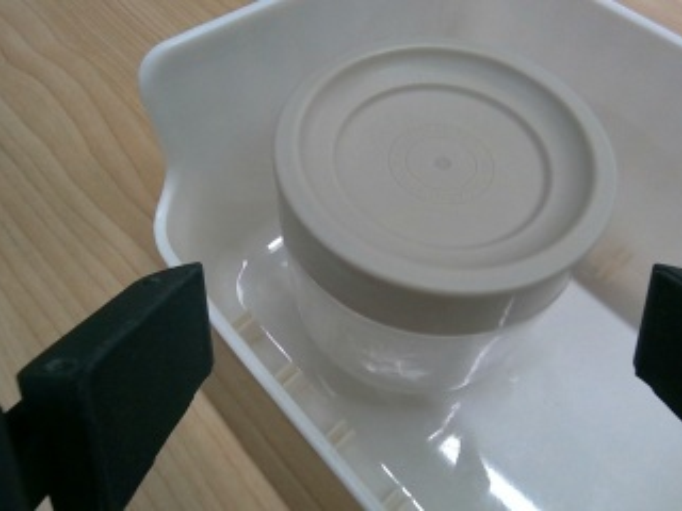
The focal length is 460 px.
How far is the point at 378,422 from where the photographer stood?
0.158 m

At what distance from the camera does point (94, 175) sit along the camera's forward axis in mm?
220

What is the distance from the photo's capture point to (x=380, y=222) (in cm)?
9.8

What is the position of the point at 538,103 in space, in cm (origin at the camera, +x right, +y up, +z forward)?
(5.0, 3.8, 11.2)

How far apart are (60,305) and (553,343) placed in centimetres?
18.9

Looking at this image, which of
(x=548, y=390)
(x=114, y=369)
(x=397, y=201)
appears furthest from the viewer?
(x=548, y=390)

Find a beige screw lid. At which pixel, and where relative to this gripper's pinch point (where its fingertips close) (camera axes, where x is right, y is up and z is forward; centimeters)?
(442,175), offset (0.5, 2.5, -0.5)

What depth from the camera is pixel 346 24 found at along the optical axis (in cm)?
15.4

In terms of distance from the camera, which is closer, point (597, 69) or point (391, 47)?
point (391, 47)

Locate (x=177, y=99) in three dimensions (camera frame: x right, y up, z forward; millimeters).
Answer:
(-44, 43, 131)

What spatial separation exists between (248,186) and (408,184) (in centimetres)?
8.4

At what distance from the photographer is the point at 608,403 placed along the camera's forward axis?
0.158 meters

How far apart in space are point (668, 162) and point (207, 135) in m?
0.148

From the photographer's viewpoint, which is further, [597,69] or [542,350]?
[542,350]

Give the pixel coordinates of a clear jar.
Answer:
(399, 343)

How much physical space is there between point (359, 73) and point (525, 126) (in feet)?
0.145

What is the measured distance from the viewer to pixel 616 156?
0.155 m

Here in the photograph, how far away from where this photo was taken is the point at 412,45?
0.391 ft

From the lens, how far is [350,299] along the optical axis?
0.327 ft
